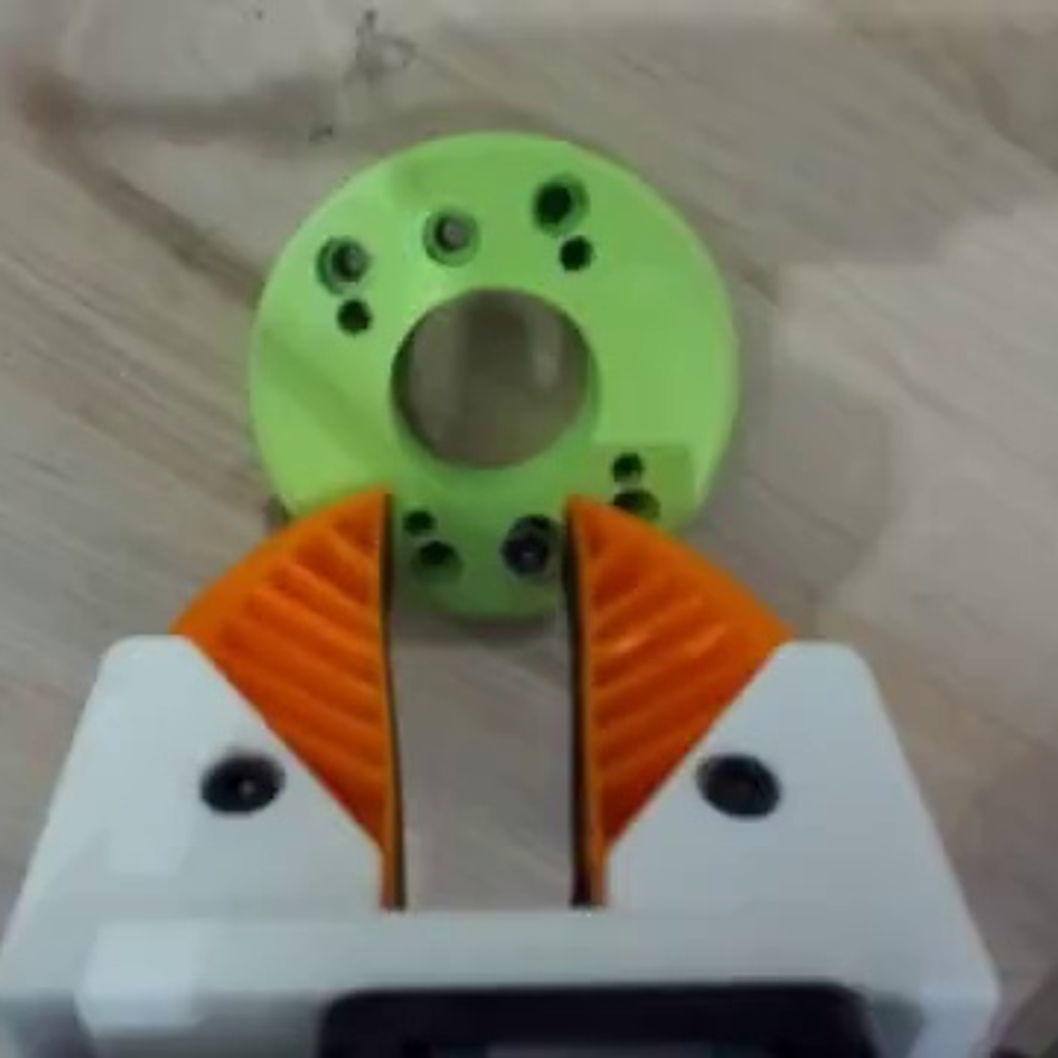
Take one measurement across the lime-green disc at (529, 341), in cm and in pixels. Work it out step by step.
Physical span ≈ 8.6 cm
Edges: (286, 501), (692, 236)
Apparent span = √((692 - 286)² + (501 - 236)²) = 485 px
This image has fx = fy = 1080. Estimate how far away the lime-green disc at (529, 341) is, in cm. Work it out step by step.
Distance = focal length · physical span / apparent span = 1080 · 8.6 / 485 = 19.2 cm
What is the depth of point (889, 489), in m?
0.222
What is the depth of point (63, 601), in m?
0.227
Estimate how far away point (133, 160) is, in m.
0.200
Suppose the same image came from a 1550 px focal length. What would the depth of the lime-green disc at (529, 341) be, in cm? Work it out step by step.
Distance = focal length · physical span / apparent span = 1550 · 8.6 / 485 = 27.5 cm
